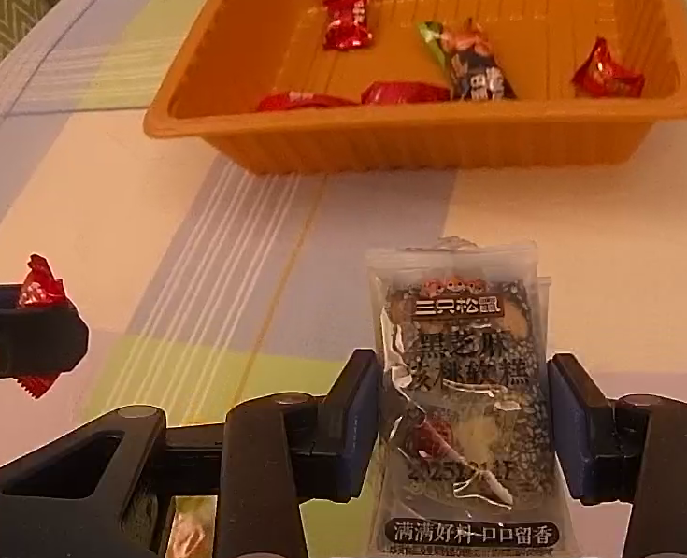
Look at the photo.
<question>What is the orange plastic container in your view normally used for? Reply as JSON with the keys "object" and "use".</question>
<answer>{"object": "orange plastic container", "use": "holding or sorting small items"}</answer>
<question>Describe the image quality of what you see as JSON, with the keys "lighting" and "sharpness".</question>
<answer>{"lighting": "warm indoor light", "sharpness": "somewhat soft, but large printed text is readable"}</answer>
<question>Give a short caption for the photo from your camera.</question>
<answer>Gripper holding a packaged snack near a tray</answer>
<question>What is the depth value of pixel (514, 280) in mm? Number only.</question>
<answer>140</answer>
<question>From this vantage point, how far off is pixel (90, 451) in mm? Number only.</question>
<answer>87</answer>
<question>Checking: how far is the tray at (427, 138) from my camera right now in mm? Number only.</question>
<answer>322</answer>
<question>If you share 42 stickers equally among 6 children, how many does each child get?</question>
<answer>Each child gets 7 stickers.</answer>
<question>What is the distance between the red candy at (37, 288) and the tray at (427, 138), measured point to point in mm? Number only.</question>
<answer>195</answer>
